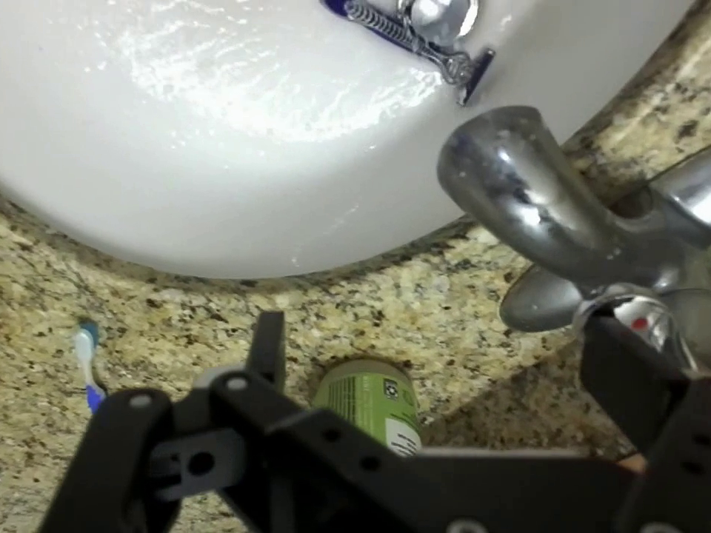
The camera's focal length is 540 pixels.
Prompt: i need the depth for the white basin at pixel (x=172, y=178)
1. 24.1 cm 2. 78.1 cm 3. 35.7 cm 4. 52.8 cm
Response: 3.

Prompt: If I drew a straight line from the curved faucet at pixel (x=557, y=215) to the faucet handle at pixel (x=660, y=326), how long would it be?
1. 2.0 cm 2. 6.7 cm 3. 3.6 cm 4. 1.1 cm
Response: 2.

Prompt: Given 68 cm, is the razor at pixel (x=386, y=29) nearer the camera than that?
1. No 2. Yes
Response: 2.

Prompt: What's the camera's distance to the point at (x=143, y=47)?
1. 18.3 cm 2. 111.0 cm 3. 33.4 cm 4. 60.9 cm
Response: 3.

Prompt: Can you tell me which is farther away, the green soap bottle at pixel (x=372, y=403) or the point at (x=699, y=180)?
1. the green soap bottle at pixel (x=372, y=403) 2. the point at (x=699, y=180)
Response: 1.

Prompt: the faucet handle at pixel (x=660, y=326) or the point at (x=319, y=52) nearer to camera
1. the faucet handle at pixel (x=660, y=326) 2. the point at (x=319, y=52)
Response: 1.

